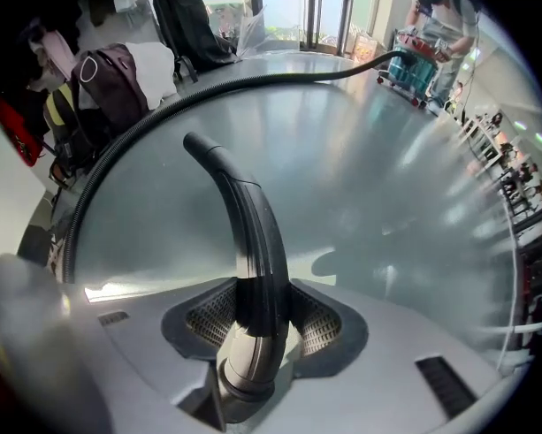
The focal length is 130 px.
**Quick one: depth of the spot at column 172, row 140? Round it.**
25 cm

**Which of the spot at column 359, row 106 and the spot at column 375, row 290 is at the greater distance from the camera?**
the spot at column 359, row 106

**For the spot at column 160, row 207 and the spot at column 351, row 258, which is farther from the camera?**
the spot at column 160, row 207

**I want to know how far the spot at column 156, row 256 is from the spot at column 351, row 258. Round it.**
27 cm

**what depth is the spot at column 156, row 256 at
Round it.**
16 cm

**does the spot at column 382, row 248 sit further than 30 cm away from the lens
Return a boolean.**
false

